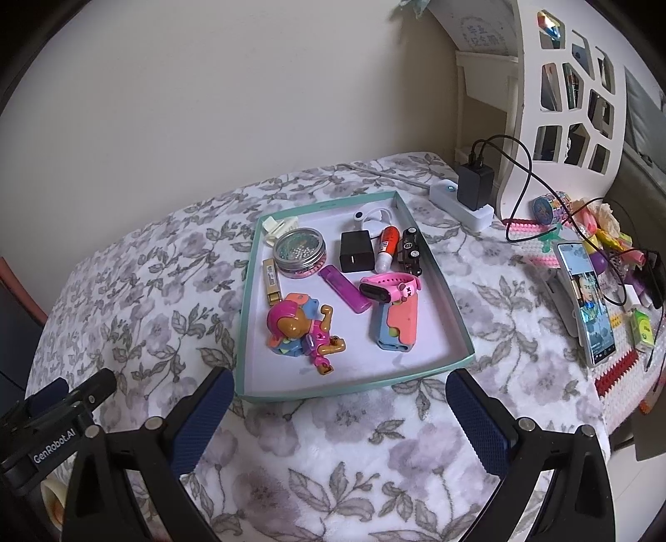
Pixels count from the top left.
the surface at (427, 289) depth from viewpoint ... 29.6 cm
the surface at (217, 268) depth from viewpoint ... 38.3 cm
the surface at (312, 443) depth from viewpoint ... 21.0 cm
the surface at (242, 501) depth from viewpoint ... 17.5 cm
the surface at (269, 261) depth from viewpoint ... 33.7 cm
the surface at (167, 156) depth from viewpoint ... 46.3 cm
